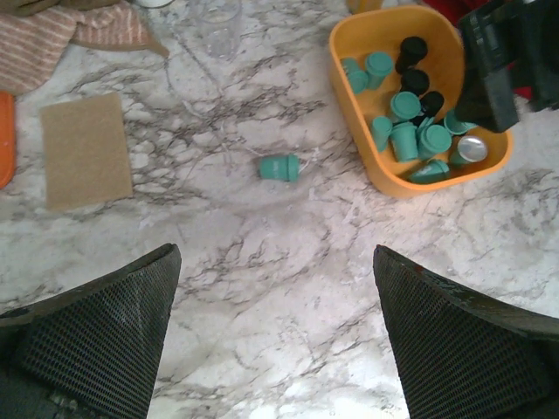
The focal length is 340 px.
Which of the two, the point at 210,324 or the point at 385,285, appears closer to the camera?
the point at 385,285

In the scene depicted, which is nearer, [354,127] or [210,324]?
[210,324]

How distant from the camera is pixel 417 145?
419 millimetres

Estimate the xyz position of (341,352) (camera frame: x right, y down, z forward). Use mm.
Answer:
(66, 152, 366)

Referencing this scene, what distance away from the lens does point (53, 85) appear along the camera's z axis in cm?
45.9

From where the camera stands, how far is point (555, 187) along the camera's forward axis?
0.434m

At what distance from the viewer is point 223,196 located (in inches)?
16.38

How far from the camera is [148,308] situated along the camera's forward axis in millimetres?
113

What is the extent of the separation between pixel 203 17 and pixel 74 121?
21.8 cm

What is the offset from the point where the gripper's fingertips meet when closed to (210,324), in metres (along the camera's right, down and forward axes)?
(-0.068, 0.105, 0.221)

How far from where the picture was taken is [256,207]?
0.413 meters

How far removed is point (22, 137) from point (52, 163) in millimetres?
61

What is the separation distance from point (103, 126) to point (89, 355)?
42.4 centimetres

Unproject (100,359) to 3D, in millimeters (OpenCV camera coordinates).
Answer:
(-44, 37, 84)

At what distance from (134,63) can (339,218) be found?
355 mm

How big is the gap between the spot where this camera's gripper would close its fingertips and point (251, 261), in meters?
0.248

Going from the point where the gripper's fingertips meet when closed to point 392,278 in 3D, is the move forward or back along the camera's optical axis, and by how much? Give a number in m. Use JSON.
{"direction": "back", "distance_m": 0.024}

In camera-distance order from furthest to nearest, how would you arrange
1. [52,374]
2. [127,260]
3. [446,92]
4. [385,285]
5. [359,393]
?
[446,92] > [127,260] > [359,393] > [385,285] > [52,374]

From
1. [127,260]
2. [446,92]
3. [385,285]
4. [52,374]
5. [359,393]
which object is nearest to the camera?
[52,374]

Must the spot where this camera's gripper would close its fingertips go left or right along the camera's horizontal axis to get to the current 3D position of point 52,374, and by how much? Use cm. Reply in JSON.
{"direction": "left", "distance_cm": 3.8}

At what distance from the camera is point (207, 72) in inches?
18.58

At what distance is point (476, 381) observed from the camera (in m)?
0.073

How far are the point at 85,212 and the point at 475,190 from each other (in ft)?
1.580

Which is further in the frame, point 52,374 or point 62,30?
point 62,30

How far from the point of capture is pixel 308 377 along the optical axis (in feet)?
1.172

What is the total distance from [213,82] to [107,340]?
436mm

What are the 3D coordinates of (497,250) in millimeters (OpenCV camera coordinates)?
(261, 47, 406)
